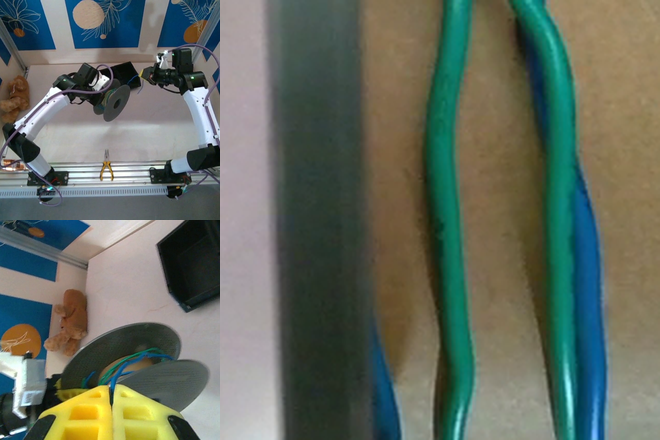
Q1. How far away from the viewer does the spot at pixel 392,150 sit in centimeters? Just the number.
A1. 9.3

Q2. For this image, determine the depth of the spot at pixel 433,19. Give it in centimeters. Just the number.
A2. 9.5

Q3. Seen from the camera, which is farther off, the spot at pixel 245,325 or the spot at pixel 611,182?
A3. spot at pixel 245,325

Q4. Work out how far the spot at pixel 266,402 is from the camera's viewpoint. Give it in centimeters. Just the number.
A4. 32.6

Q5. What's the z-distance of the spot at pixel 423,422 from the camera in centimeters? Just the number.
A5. 10.0

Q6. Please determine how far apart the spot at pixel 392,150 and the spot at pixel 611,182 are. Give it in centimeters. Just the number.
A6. 2.6

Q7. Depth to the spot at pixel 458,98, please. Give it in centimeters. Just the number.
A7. 9.4

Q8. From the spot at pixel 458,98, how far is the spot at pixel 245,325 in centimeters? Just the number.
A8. 25.3

